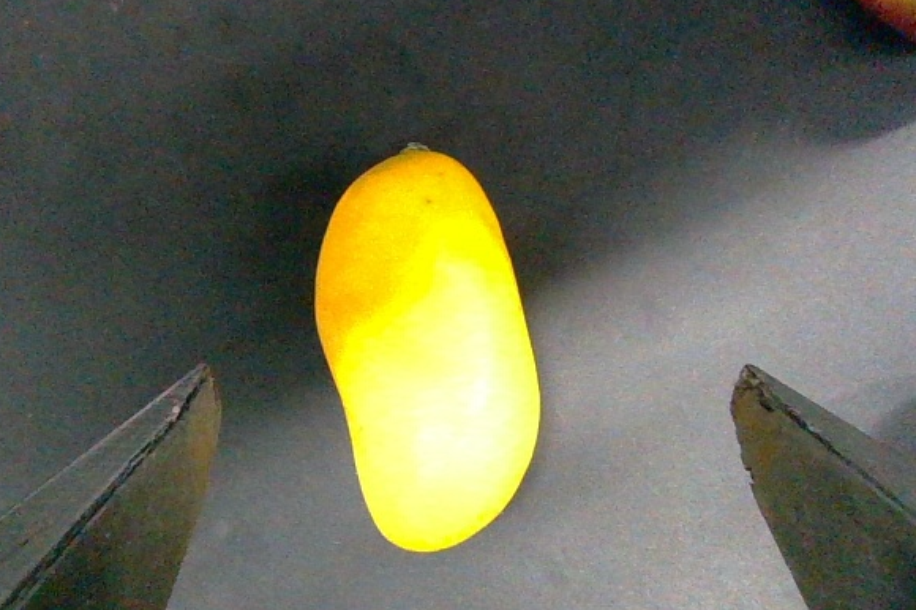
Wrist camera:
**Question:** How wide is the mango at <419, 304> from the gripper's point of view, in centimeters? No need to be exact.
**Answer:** 6 centimeters

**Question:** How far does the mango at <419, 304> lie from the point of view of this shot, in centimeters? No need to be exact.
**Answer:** 17 centimeters

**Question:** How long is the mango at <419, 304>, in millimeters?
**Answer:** 110 millimeters

